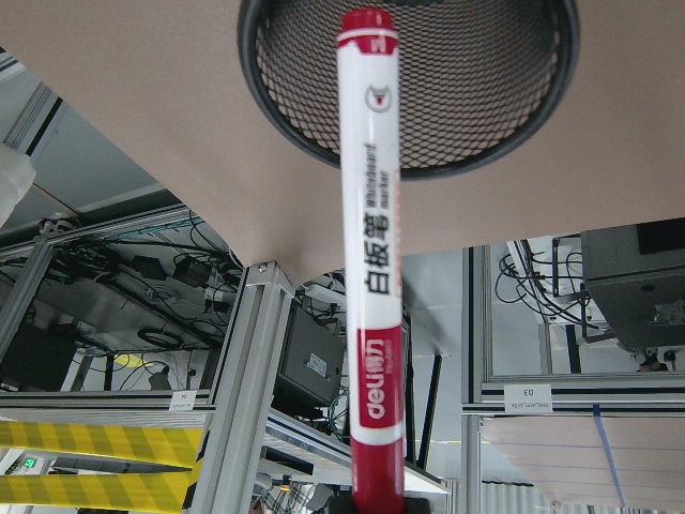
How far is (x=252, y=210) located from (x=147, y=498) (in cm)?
116.7

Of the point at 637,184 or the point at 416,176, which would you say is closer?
the point at 416,176

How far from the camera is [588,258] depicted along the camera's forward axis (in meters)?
1.43

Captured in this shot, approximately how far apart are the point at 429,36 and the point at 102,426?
159.4cm

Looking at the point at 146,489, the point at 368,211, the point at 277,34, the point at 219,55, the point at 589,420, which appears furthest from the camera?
the point at 146,489

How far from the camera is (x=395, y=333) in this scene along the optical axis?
0.394 ft

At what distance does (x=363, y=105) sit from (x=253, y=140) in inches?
8.84

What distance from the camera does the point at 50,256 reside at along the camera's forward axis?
7.024 ft

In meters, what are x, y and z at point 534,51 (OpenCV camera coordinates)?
(0.059, -0.063, 0.151)

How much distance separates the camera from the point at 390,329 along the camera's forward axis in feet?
0.39

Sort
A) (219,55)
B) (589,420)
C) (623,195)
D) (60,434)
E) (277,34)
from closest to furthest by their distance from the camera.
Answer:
1. (277,34)
2. (219,55)
3. (623,195)
4. (589,420)
5. (60,434)

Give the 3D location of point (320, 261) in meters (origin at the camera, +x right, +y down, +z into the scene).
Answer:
(-0.019, 0.002, 0.429)

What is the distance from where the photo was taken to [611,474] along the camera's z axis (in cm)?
128.0

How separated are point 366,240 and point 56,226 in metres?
2.38

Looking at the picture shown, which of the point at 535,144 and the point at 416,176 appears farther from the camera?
the point at 535,144

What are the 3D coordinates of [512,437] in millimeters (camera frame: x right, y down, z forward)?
(361, 380, 1057)

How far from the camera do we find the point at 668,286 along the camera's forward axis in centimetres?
134.8

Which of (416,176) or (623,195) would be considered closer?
(416,176)

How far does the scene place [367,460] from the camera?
0.12m

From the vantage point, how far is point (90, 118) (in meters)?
0.32

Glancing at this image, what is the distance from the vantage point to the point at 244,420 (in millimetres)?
382

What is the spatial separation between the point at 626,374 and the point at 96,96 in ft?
2.89

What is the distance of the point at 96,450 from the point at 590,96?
61.75 inches
